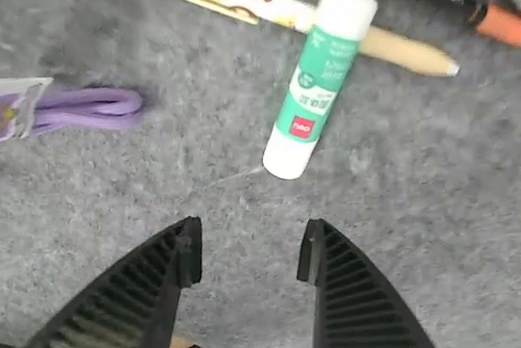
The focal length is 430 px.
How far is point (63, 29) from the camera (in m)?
0.190
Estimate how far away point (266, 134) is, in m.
0.207
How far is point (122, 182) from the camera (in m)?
0.220
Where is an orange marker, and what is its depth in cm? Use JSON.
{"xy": [488, 19], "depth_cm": 17.9}
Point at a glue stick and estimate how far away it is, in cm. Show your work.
Location: (345, 10)
Edge pixels: (293, 72), (338, 91)
Span in pixels = √((338 - 293)² + (91 - 72)²) = 49 px
Physical span ≈ 2.0 cm
Depth = focal length · physical span / span in pixels = 430 · 2.0 / 49 = 17.6 cm
